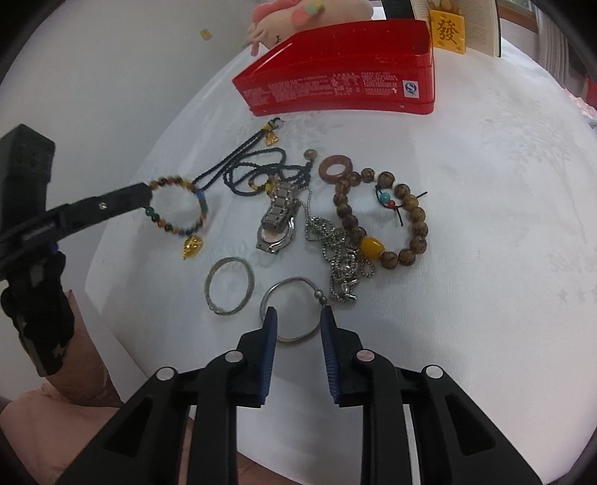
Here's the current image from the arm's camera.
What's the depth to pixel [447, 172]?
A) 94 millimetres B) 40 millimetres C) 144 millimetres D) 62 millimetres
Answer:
C
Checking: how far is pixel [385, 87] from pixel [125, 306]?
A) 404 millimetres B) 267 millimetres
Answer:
A
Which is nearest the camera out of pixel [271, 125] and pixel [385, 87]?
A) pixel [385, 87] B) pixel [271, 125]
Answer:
A
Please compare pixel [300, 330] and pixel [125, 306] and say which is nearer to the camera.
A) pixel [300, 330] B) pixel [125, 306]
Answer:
A
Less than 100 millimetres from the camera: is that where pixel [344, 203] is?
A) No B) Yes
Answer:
A
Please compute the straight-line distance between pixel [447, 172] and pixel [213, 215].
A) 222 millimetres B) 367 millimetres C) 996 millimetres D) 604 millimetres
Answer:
A
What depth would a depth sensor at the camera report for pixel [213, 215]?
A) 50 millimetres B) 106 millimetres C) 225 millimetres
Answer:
C
